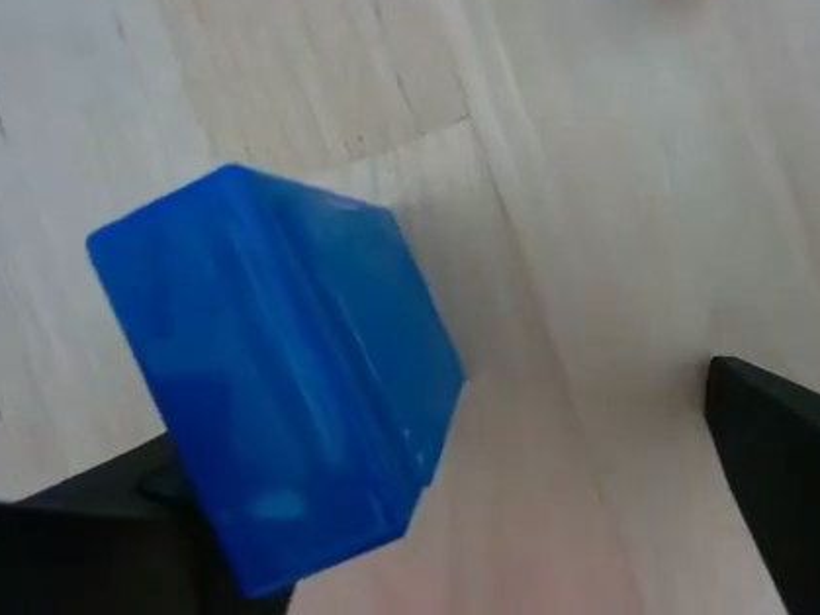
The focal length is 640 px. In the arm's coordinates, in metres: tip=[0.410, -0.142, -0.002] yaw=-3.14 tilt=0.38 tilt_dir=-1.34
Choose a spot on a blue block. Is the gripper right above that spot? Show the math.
Blue block: pixel (282, 377)
Spot straight below the gripper: (524, 379)
Error right in the image ≈ -0.021 m
Error up in the image ≈ 0.008 m
Image right, in the arm's axes = (cos(yaw), sin(yaw)) = (cos(-3.14), sin(-3.14)) = (-1.000, -0.002)
Image up, in the arm's axes = (-sin(yaw), cos(yaw)) = (0.002, -1.000)
Move = error right × image right + error up × image up = -0.021 × (-1.000, -0.002) + 0.008 × (0.002, -1.000) = (0.021, -0.008) m
New position = tip + move = (0.410, -0.142) + (0.021, -0.008) = (0.431, -0.150) m
Length of the move = √(0.021² + (-0.008)²) = 0.022 m
Lined up (within 0.02 m)? 0.022 ≥ 0.02, so no
